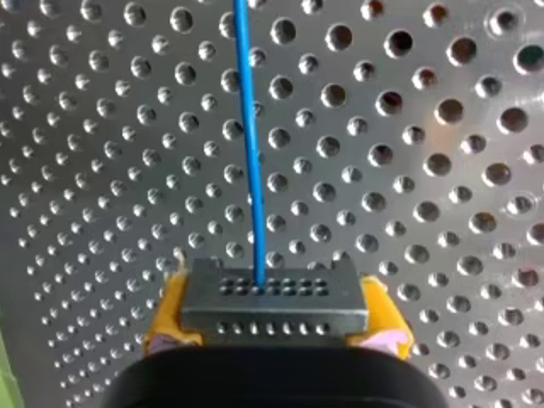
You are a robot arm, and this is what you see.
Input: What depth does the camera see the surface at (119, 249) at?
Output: 10.5 inches
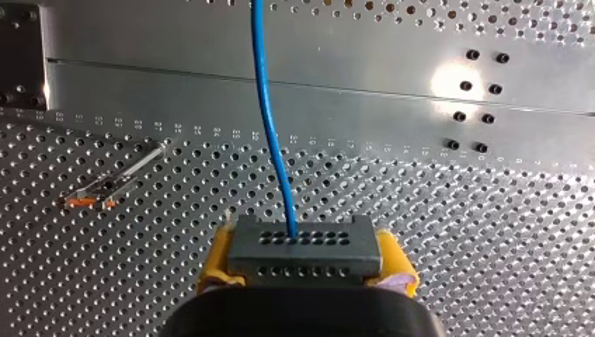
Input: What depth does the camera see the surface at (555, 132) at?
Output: 17.3 inches
